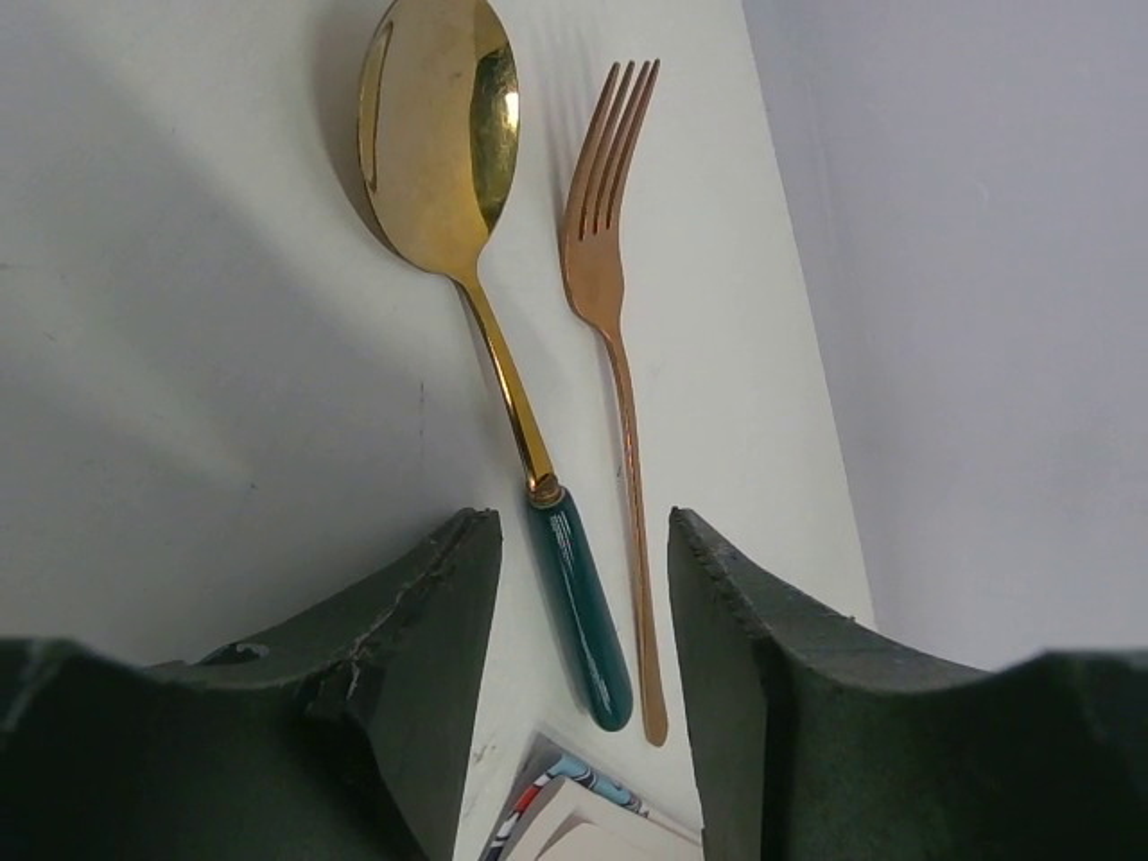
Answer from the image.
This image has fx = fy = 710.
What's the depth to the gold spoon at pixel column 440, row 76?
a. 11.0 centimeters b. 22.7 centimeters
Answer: a. 11.0 centimeters
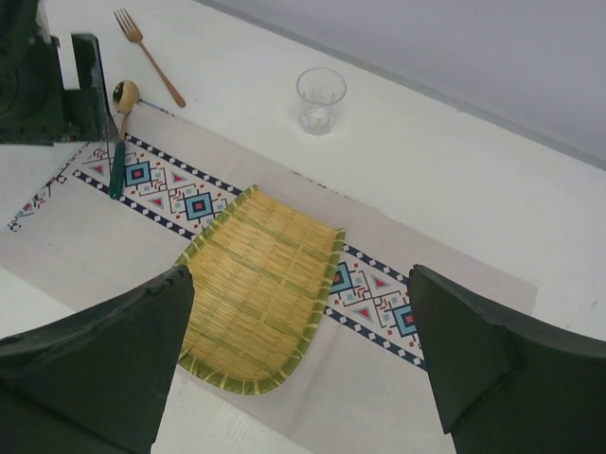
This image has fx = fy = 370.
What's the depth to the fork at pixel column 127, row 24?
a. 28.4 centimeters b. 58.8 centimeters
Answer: b. 58.8 centimeters
